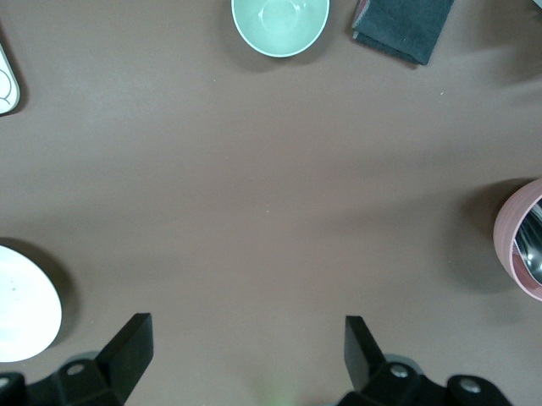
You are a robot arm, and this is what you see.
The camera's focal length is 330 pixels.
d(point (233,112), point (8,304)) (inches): 20.1
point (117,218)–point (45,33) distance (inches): 11.1
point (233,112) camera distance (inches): 19.1
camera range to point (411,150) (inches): 19.7
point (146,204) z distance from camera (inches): 20.6
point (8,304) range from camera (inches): 22.1
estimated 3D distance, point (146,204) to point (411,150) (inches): 16.6
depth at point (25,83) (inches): 18.7
